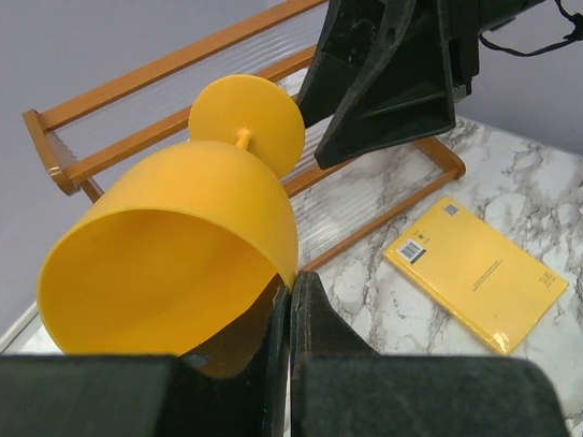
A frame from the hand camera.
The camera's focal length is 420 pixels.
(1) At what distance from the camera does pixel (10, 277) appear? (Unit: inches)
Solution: 24.1
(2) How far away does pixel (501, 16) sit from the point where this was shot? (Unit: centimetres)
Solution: 21.9
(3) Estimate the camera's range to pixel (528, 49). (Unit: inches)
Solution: 25.2
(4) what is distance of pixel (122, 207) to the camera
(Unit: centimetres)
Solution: 12.6
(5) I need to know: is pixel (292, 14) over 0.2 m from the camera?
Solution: Yes
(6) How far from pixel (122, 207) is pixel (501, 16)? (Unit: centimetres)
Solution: 21.3
